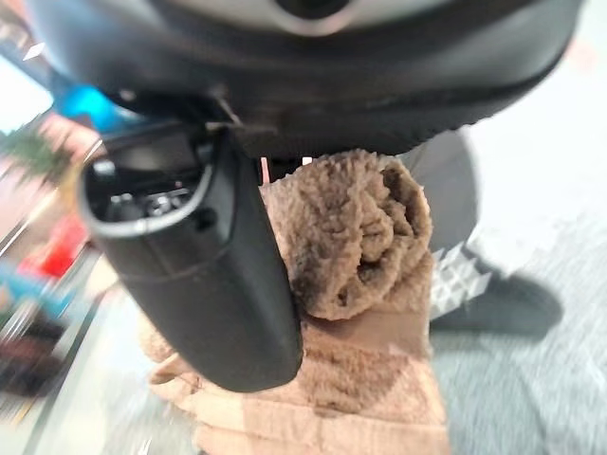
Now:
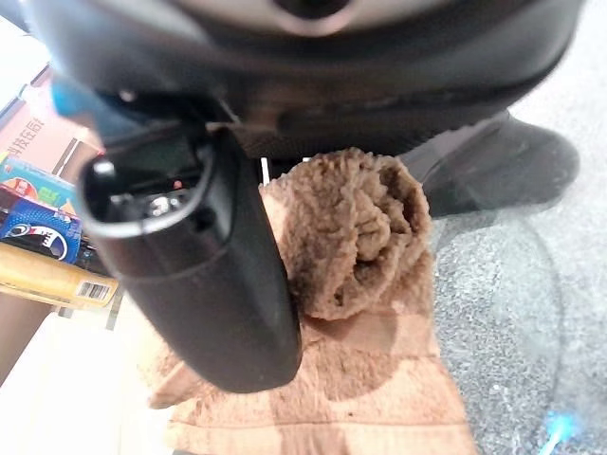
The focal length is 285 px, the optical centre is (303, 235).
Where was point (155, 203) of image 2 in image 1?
moved
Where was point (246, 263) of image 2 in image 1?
on the gripper
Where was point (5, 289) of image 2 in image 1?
out of view
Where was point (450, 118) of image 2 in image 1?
on the gripper
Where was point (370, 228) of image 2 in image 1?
moved
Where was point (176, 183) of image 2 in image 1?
moved
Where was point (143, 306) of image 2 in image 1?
on the gripper
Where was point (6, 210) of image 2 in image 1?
out of view
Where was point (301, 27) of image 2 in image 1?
on the gripper
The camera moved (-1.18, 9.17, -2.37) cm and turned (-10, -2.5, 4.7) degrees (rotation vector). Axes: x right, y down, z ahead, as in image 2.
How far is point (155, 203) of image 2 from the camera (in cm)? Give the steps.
In image 1: it moved, so can't triangulate
Estimated depth ~ 5.4 cm
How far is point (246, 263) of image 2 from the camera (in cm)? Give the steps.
In image 1: it moves with the camera, so can't triangulate
Estimated depth ~ 5.9 cm
